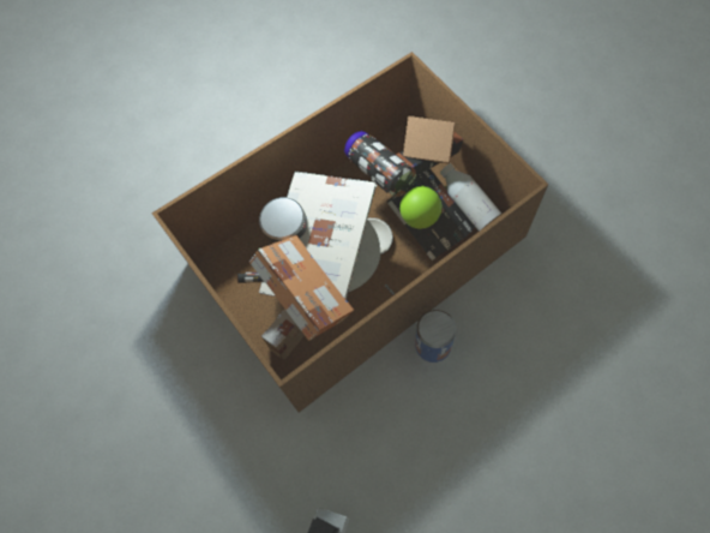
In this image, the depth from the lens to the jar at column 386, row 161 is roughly 1.20 metres.
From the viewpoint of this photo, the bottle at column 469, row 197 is 1.24 metres away.
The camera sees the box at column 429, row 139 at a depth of 1.22 metres.
